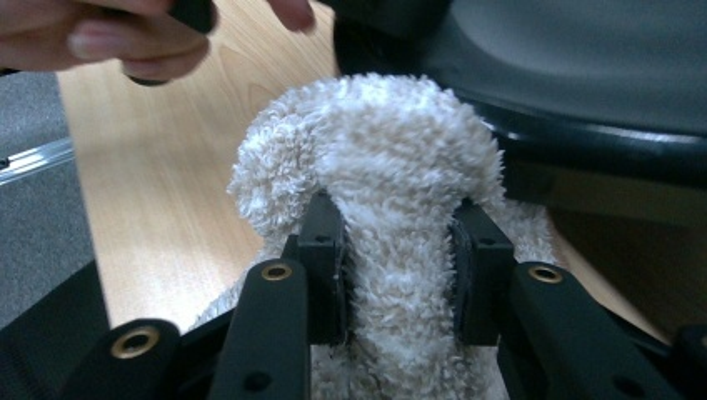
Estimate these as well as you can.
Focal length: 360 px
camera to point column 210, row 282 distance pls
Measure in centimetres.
From where the picture was taken, point column 210, row 282 is about 18.4 cm away.
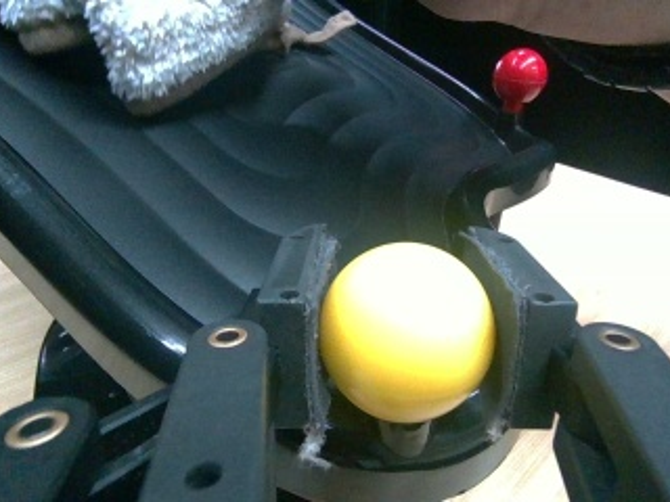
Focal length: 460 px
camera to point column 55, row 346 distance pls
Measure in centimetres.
From where the picture was taken, point column 55, row 346 is about 23.3 cm away.
